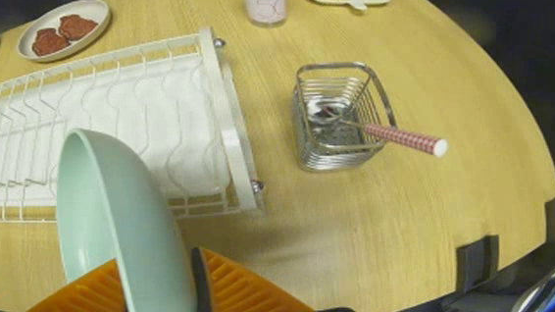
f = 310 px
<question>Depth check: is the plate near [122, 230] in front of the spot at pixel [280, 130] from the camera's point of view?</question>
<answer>yes</answer>
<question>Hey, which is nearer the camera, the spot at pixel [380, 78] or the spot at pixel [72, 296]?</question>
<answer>spot at pixel [72, 296]</answer>
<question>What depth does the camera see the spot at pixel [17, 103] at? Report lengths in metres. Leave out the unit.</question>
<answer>0.345</answer>
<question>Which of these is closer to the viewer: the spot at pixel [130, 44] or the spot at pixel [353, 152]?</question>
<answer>spot at pixel [353, 152]</answer>
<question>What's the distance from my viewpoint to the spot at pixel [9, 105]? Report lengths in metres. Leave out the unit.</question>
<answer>0.331</answer>
